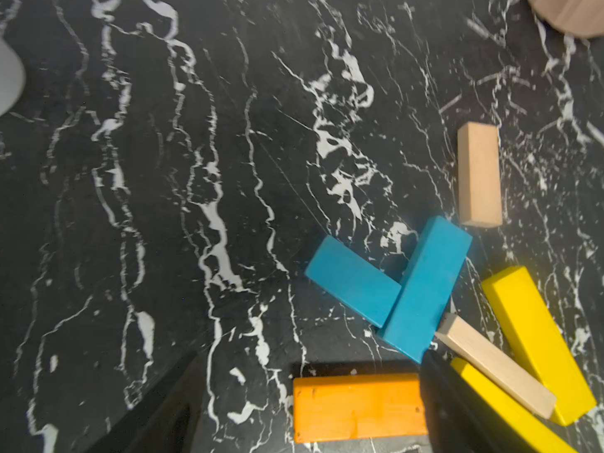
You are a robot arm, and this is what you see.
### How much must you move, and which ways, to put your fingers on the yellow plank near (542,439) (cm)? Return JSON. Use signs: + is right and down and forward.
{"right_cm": 14.2, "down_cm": 11.1, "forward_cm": 3.1}

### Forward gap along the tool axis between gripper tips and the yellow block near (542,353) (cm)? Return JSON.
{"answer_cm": 6.2}

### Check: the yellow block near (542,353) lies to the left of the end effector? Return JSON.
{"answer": false}

